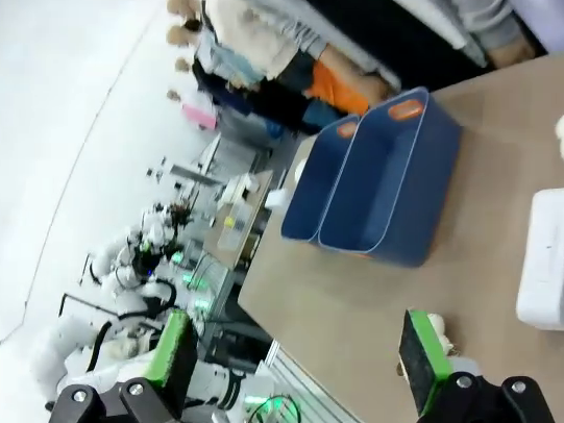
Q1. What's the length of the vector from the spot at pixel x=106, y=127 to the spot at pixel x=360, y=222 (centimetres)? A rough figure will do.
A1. It comes to 538 cm.

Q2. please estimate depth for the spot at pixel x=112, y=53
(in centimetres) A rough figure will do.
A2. About 521 cm from the camera.

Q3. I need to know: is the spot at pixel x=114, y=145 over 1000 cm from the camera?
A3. No.

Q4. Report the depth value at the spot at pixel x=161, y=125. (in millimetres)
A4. I'd estimate 5465 mm.

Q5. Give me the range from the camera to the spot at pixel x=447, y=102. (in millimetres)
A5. About 633 mm.

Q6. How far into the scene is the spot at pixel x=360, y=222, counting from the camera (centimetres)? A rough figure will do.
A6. 70 cm from the camera.

